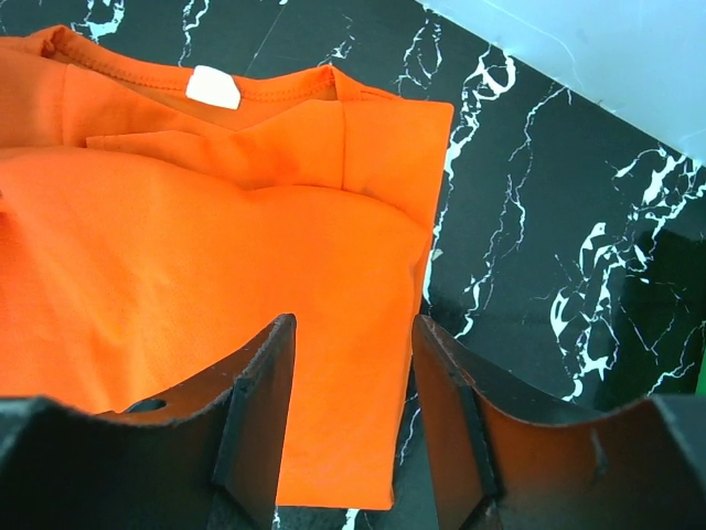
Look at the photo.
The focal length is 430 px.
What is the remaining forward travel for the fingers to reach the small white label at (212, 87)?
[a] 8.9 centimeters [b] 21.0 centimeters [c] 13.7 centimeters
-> [c]
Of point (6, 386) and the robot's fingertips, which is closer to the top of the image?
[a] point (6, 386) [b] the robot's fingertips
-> [b]
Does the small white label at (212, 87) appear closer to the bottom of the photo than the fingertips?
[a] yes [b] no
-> [b]
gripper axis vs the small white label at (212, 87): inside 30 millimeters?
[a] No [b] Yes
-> [a]
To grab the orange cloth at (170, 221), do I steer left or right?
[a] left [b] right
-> [a]
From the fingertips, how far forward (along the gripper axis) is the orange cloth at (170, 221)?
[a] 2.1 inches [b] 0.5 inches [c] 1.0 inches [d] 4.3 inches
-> [a]
